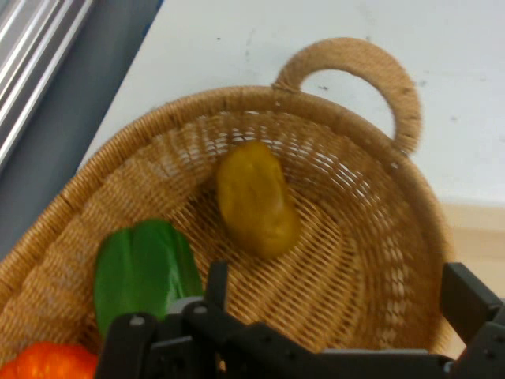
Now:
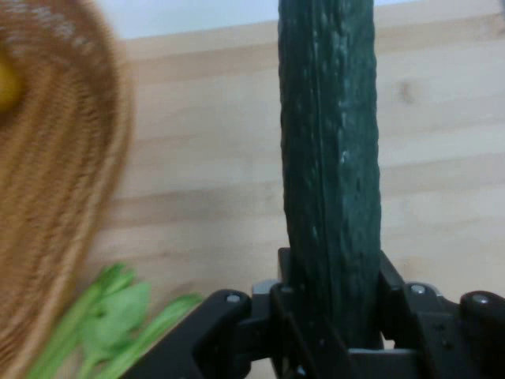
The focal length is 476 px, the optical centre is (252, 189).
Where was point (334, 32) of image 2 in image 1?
out of view
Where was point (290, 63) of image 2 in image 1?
out of view
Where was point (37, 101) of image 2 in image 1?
[300, 248]
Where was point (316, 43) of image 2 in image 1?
out of view
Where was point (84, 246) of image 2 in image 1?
out of view
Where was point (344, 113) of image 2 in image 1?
out of view
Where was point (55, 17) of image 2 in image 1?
[345, 173]
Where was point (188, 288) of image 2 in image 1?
out of view
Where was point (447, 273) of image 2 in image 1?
out of view
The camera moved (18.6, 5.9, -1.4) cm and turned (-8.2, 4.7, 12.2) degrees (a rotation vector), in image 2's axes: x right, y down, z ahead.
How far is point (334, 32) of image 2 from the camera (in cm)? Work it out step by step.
Same point in image 1: out of view, so can't triangulate
Estimated depth ~ 14.2 cm
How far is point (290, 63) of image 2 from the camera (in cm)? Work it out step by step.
Same point in image 1: out of view, so can't triangulate
Estimated depth ~ 15.0 cm
